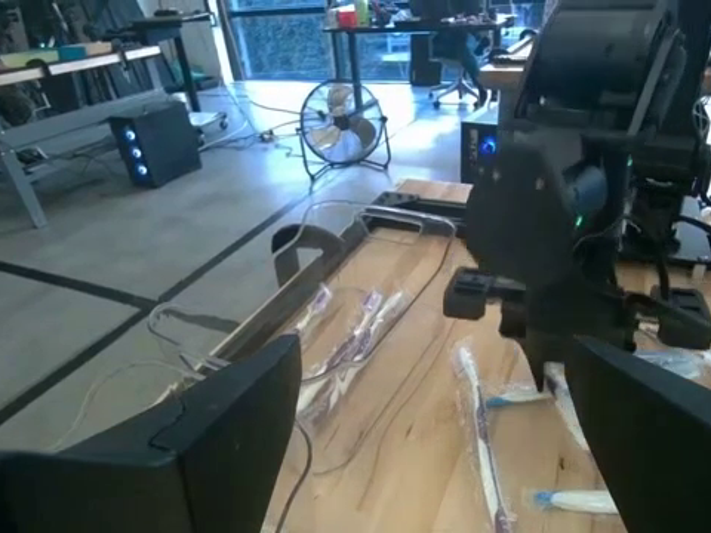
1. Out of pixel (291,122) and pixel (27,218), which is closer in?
pixel (27,218)
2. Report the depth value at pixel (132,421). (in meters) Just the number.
0.07
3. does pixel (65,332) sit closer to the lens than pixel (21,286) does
yes
